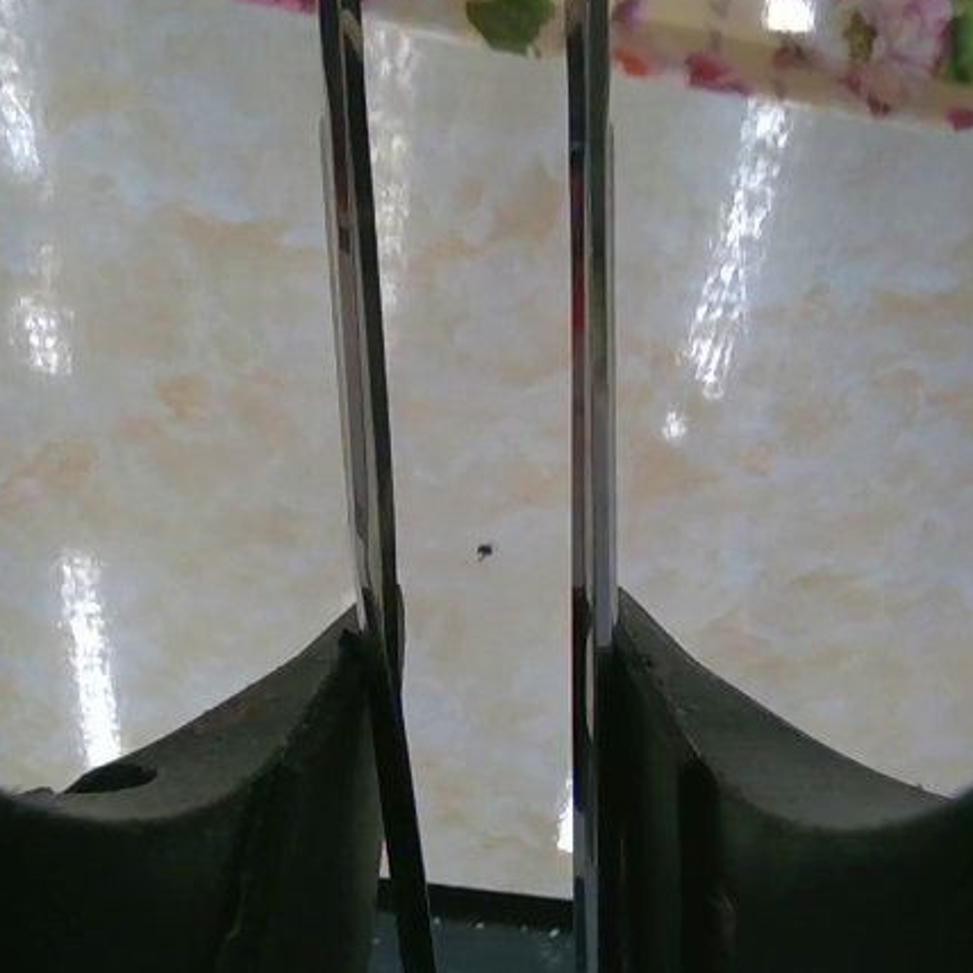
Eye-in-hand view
> right shift needed to reach the tray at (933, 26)? (yes/no)
Yes
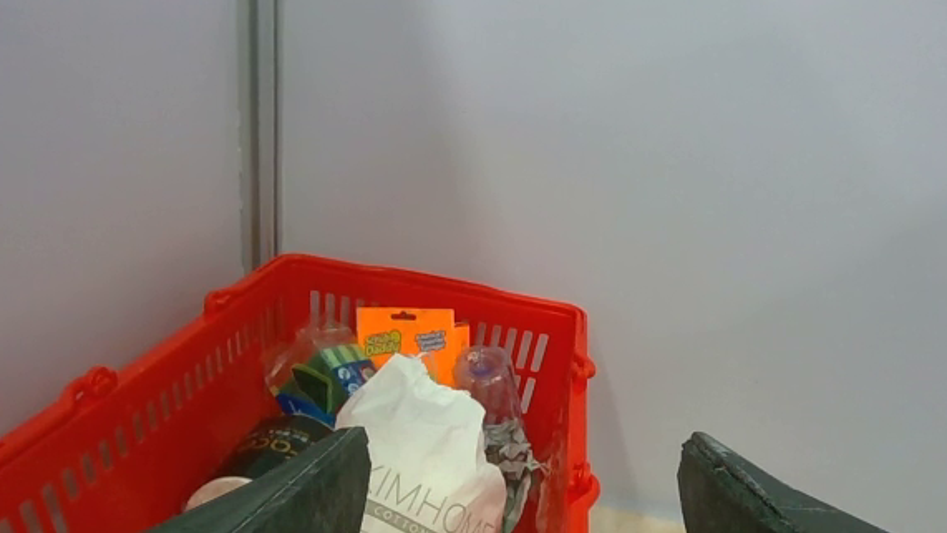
> right shift needed to reach the white pouch at (435, 492)? (yes/no)
No
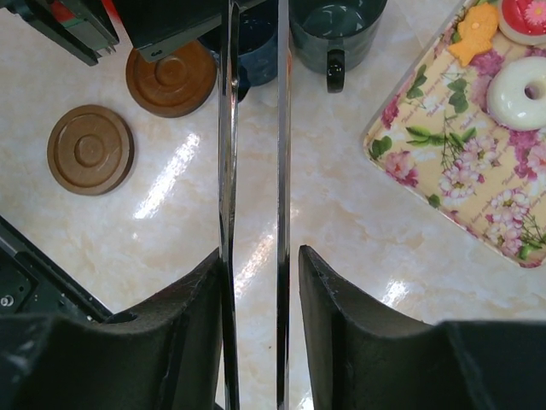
> right shift needed to reach the floral tray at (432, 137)? (yes/no)
Yes
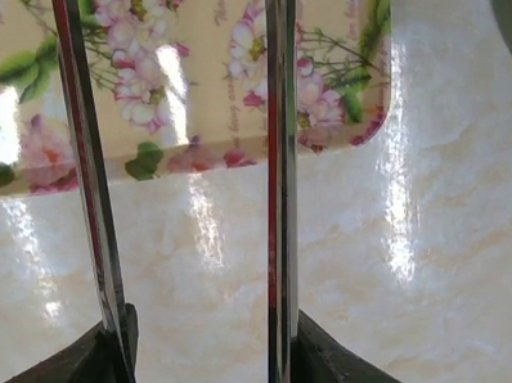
> right shift needed to reach the floral tray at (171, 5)? (yes/no)
No
